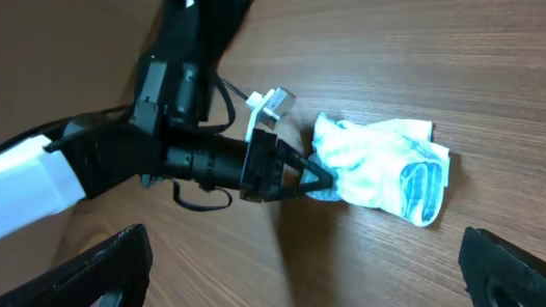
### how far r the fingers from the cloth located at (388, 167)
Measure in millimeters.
237

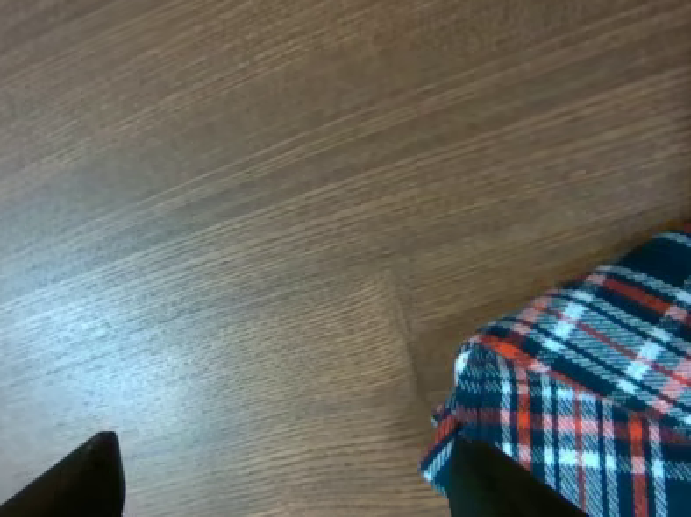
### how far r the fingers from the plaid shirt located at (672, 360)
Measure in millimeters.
155

